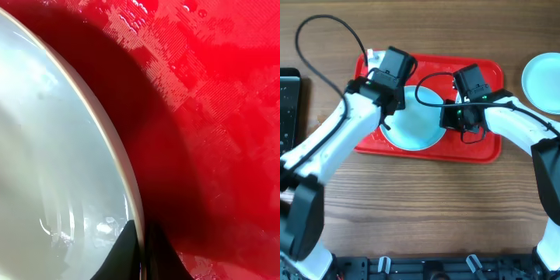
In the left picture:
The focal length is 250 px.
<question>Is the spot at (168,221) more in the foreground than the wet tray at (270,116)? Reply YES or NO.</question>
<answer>NO.</answer>
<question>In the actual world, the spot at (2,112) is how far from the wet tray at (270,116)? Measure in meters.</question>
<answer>0.106 meters.</answer>
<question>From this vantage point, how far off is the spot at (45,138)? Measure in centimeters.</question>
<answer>10.5 centimeters.</answer>
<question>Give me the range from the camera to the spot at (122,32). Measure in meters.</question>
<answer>0.084 meters.</answer>
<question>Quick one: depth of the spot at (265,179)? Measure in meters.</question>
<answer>0.076 meters.</answer>
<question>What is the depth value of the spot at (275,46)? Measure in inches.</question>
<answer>2.7 inches.</answer>
